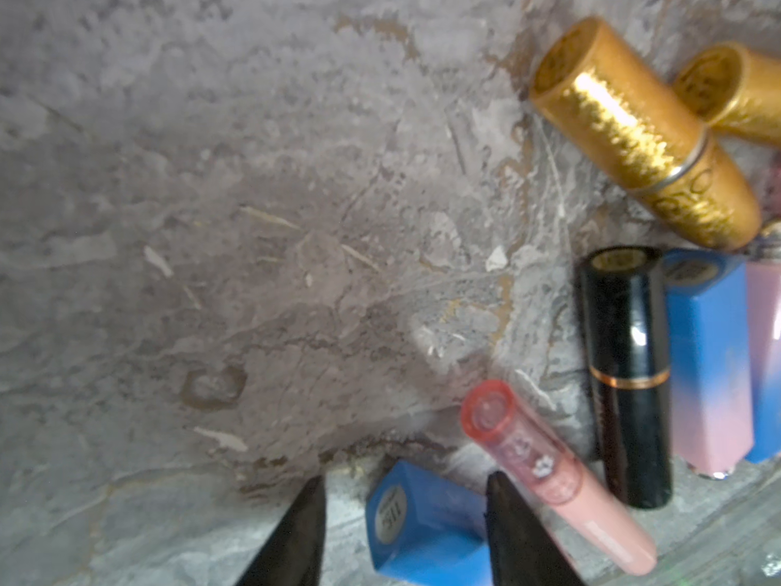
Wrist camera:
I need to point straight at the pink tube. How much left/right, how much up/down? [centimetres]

Right: 4.1 cm and up: 0.0 cm

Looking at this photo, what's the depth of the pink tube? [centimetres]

Approximately 9.7 cm

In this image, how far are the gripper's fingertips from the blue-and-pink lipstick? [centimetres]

Approximately 1.3 cm

